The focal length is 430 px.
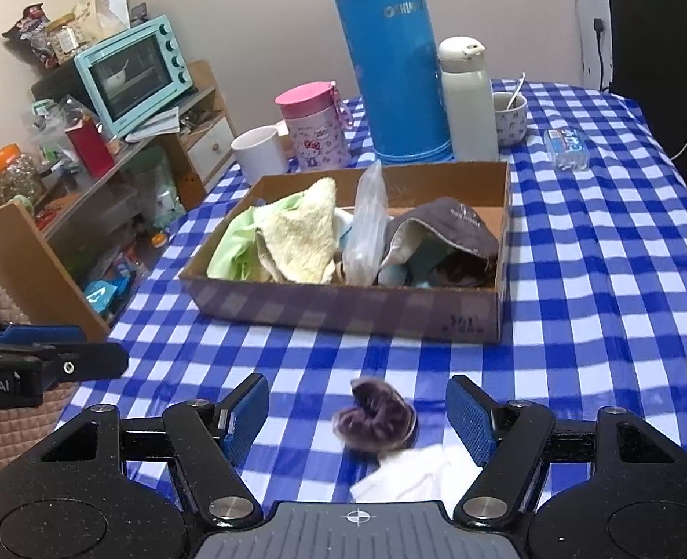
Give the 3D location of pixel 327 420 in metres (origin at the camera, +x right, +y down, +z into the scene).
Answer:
(-0.014, 0.119, 0.355)

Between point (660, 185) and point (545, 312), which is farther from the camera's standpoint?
point (660, 185)

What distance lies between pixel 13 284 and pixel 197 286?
77.6 centimetres

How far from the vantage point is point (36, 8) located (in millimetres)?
963

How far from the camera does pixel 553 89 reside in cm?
75.7

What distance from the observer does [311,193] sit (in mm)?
475

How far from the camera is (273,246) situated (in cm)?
44.3

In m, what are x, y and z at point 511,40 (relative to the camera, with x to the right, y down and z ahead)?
(0.493, -0.709, 1.073)

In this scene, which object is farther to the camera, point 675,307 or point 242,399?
point 675,307

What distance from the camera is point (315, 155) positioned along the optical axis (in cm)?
66.7

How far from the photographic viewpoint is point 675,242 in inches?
15.08

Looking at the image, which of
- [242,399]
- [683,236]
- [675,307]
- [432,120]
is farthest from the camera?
[432,120]

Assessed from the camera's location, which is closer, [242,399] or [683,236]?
[242,399]

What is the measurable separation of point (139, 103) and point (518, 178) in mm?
1151

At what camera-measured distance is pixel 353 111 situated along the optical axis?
89.1 cm

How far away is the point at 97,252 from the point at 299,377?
1.067m

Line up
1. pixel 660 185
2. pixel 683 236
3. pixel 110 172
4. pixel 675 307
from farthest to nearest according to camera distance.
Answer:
pixel 110 172, pixel 660 185, pixel 683 236, pixel 675 307

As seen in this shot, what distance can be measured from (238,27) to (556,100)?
3.411 ft

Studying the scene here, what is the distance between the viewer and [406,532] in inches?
2.07

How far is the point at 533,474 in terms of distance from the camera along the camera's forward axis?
0.065m

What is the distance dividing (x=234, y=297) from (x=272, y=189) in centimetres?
21.3

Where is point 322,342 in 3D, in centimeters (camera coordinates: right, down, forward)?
(-2.0, 6.2, 42.4)

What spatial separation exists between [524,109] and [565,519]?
2.128 ft
